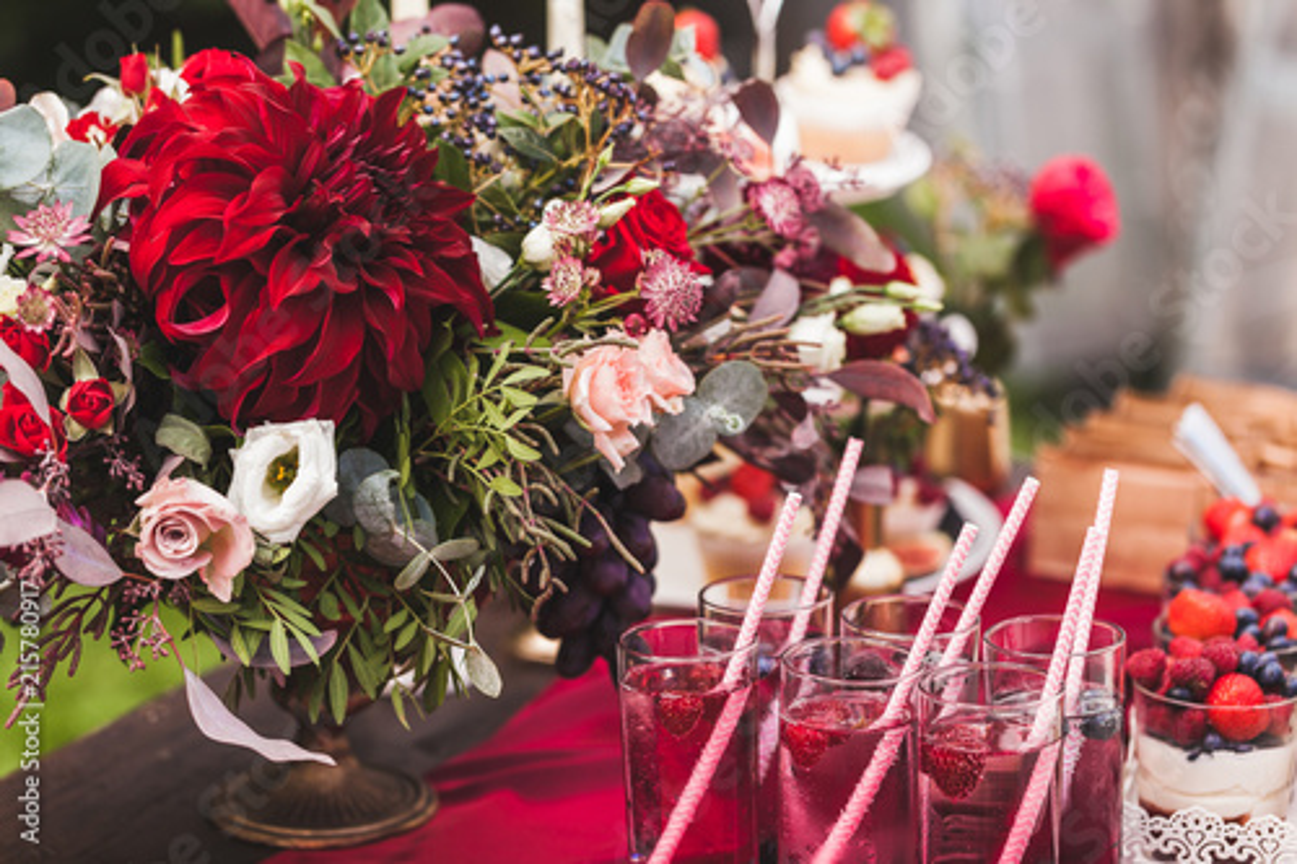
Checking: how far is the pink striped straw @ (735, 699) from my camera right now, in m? 0.992 m
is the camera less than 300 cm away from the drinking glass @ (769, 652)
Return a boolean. true
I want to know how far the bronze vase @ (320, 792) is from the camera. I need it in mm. 1156 mm
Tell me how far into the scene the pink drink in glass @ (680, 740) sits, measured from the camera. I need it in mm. 996 mm
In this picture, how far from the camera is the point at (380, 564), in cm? 103.3 cm
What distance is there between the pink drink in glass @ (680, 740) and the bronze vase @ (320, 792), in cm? 24.4 cm
